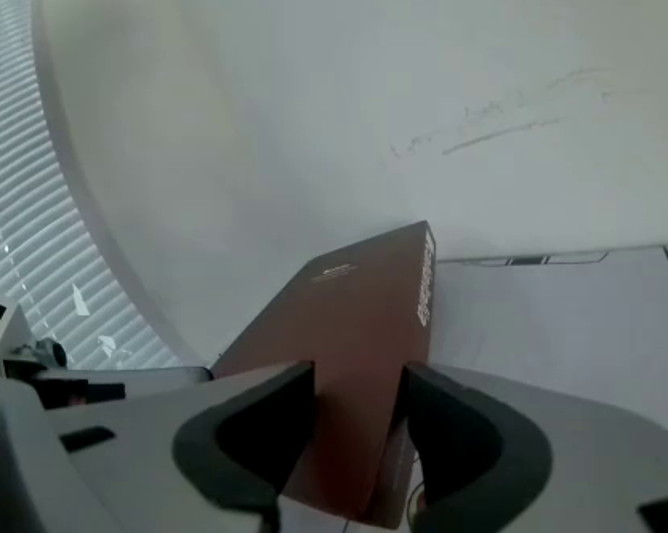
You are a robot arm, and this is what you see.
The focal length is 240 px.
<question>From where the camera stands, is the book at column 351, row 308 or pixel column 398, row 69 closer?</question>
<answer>Between the book at column 351, row 308 and pixel column 398, row 69, the one closer to the camera is the book at column 351, row 308.</answer>
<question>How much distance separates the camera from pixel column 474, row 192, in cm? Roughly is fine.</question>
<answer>From the viewpoint of this photo, pixel column 474, row 192 is 20 cm away.</answer>
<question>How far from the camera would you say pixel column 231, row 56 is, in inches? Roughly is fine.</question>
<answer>The estimated depth of pixel column 231, row 56 from the camera is 11 in.</answer>
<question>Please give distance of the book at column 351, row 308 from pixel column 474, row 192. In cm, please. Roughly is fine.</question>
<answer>The 3D distance between the book at column 351, row 308 and pixel column 474, row 192 comes to 17 cm.</answer>
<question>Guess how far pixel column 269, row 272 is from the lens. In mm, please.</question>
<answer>Measured from the camera, pixel column 269, row 272 is 445 mm away.</answer>
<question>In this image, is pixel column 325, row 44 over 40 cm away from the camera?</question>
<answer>no</answer>
